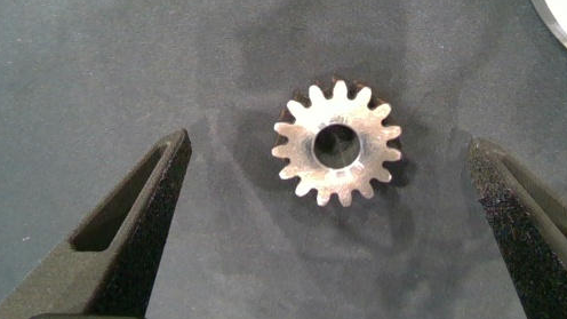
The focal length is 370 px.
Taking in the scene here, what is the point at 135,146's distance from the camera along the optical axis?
155mm

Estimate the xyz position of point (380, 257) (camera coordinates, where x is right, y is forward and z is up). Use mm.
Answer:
(43, 164, -44)

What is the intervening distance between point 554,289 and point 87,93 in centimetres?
16.4

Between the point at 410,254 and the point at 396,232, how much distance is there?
1.3cm

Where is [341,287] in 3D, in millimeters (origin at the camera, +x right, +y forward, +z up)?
(27, 170, -59)

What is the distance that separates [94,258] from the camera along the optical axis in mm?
76

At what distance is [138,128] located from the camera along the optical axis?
15.3 cm

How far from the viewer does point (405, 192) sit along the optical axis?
154 millimetres

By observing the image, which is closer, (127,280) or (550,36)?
(127,280)

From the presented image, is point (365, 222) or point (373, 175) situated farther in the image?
point (365, 222)

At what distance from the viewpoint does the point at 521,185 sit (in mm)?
97

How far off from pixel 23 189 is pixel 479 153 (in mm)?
182

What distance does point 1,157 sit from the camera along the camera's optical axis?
0.527 ft

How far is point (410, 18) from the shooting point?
5.29 inches

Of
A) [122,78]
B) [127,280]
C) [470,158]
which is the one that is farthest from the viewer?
[122,78]

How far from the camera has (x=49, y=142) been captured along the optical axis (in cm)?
15.7

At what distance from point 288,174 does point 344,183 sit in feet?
0.064

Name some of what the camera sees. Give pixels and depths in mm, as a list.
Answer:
- smaller gear (338, 142): 142 mm
